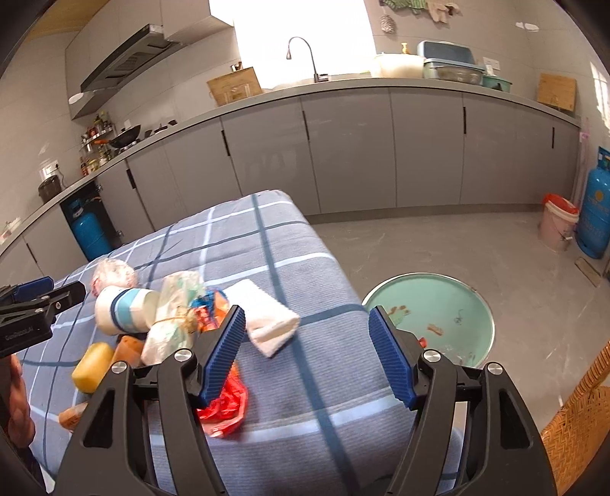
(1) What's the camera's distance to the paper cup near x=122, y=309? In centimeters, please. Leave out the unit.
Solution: 21
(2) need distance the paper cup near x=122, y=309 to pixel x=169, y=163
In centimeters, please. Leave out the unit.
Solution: 130
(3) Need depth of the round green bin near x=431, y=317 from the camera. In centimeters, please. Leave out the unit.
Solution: 41
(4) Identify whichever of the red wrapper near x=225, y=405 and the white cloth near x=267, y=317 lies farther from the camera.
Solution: white cloth
